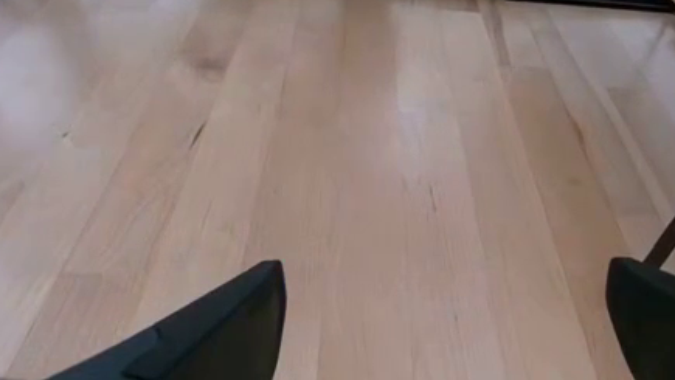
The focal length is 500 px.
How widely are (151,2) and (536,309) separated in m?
0.452

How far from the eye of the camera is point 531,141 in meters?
0.370

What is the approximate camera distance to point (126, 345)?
0.073 m

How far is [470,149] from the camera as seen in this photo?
0.361 meters

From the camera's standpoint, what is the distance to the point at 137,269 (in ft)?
0.942

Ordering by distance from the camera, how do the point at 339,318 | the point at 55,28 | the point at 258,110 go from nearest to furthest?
the point at 339,318 → the point at 258,110 → the point at 55,28

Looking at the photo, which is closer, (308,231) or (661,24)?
(308,231)

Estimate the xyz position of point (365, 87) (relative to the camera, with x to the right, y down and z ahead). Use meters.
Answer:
(0.024, -0.084, 0.417)

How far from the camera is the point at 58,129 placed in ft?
1.222

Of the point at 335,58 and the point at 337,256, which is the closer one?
the point at 337,256

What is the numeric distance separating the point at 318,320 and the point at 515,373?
0.103m

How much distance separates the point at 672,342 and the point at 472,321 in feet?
0.620

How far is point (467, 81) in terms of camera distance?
1.398 ft

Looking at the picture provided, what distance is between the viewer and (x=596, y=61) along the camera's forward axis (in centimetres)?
45.7

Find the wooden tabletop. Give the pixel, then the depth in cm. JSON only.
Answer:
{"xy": [365, 157], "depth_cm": 35.4}

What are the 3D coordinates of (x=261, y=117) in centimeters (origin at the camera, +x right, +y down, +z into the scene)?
(-5.5, -5.4, 38.6)

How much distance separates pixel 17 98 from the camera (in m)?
0.397

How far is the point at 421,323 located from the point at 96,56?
1.147 feet
